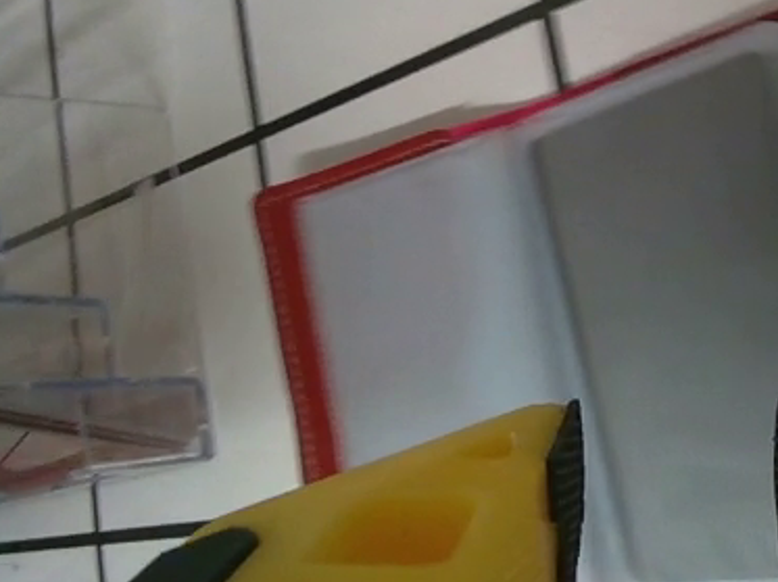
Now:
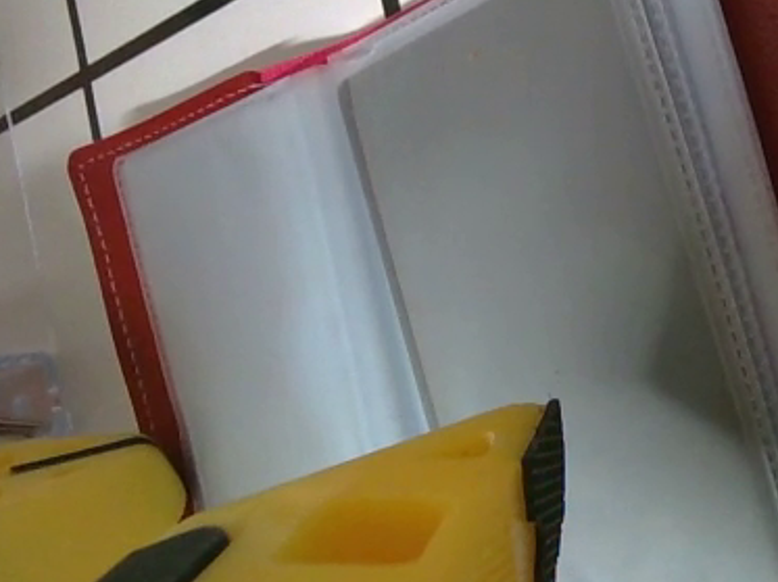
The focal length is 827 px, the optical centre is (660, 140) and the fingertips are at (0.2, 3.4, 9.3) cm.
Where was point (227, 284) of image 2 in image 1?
[405, 309]
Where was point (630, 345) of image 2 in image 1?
out of view
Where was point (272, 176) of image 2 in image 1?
[455, 216]
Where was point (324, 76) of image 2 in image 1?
[509, 135]
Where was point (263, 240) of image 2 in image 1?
[444, 271]
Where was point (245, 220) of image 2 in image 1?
[426, 254]
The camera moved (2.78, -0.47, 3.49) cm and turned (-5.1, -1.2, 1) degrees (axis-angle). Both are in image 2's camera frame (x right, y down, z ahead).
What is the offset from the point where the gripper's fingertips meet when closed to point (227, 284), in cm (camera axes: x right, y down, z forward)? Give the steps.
Same point in image 1: (405, 309)
Lens distortion: small
With the camera's turn undone = (405, 309) rotated by (5.1, 1.2, -1) degrees = (430, 237)
Shift in x = 430 - 227 = 203 px
Pixels from centre = 430 - 660 = -230 px
Depth = (focal length * move right - pixels from centre * move ahead) / shift = (827 * 2.78 - (-230) * 3.49) / 203 = (2299.06 - (-802.7)) / 203 = 3101.76 / 203 = 15.3 cm
Right of the camera = (x - centre x) * depth / focal length = (227 - 660) * 15.3 / 827 = -8.0 cm
Down from the camera = (y - centre y) * depth / focal length = (284 - 140) * 15.3 / 827 = 2.7 cm
From the fingertips = (right, down, depth) - fingertips = (-8.0, 2.7, 15.3) - (0.2, 3.4, 9.3) = (-8.2, -0.7, 6.0) cm
Between the fingers? no
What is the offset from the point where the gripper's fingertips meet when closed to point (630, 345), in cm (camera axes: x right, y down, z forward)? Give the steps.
Same point in image 1: out of view, so can't triangulate
Depth: about 10.6 cm
Right of the camera = (x - centre x) * depth / focal length = (630 - 660) * 10.6 / 827 = -0.4 cm
Down from the camera = (y - centre y) * depth / focal length = (345 - 140) * 10.6 / 827 = 2.6 cm
From the fingertips = (right, down, depth) - fingertips = (-0.4, 2.6, 10.6) - (0.2, 3.4, 9.3) = (-0.6, -0.8, 1.3) cm
Between the fingers? no
